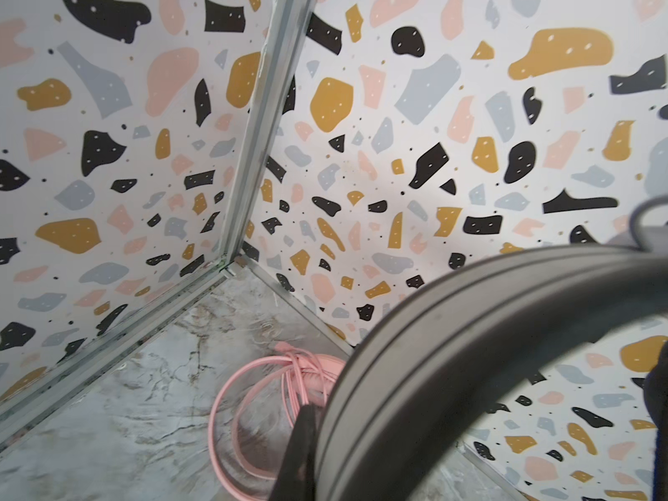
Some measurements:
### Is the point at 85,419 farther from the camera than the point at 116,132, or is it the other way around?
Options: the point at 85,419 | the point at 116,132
the point at 85,419

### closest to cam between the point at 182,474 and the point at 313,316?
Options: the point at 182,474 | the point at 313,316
the point at 182,474

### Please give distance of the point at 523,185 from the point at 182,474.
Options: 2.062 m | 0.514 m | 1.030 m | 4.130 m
0.514 m

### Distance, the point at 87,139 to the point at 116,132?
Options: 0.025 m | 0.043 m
0.025 m

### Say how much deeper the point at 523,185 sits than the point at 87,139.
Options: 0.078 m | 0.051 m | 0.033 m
0.078 m

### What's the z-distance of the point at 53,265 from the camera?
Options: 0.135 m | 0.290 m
0.290 m

